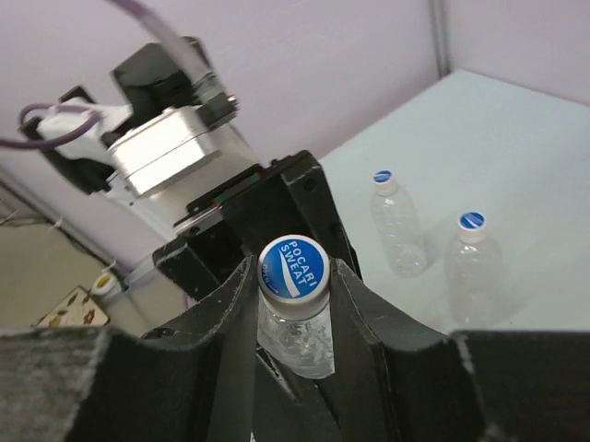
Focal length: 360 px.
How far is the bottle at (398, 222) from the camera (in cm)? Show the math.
Real size ≈ 5.9 cm
Opposite edges: (378, 229), (417, 217)
Size in pixels = sqrt((417 - 378)^2 + (229 - 217)^2) = 41 px
Depth = focal length * real size / size in pixels = 360 * 5.9 / 41 = 51.8 cm
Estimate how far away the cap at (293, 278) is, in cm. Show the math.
Real size ≈ 3.3 cm
Opposite edges: (293, 235), (293, 319)
Size in pixels = 319 - 235 = 84 px
Depth = focal length * real size / size in pixels = 360 * 3.3 / 84 = 14.1 cm
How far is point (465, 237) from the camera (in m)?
0.391
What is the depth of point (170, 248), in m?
0.193
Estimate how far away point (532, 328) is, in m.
0.485
